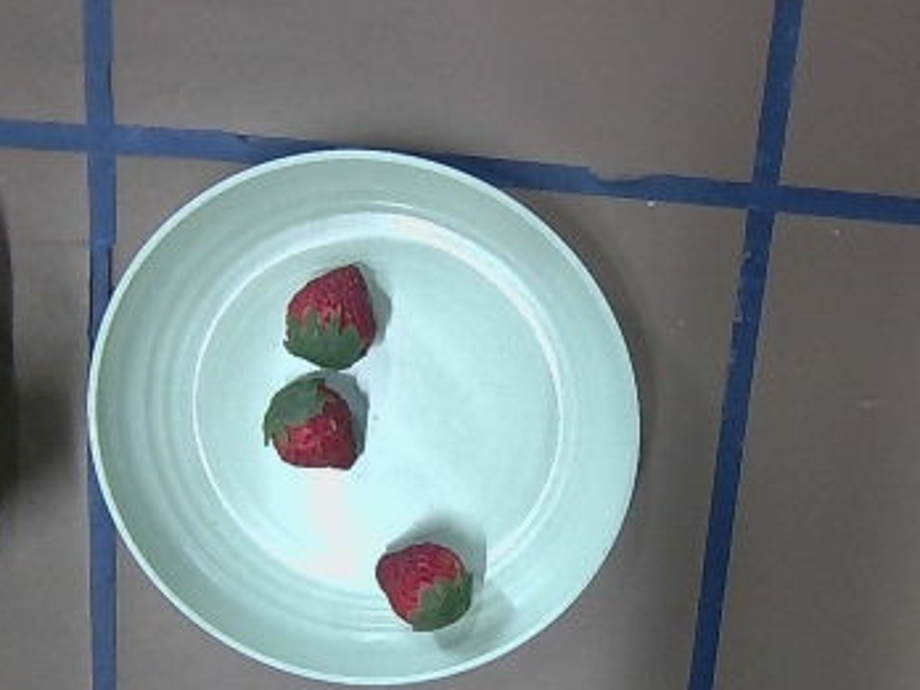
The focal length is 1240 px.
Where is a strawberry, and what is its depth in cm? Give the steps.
Location: (426, 580)
Endpoints: (408, 546), (447, 624)
Span in pixels = √((447 - 408)² + (624 - 546)²) = 87 px
Physical span ≈ 3.3 cm
Depth = focal length × physical span / span in pixels = 1240 × 3.3 / 87 = 47.0 cm
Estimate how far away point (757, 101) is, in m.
0.435
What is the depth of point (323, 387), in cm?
44.1
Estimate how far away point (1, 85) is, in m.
0.429
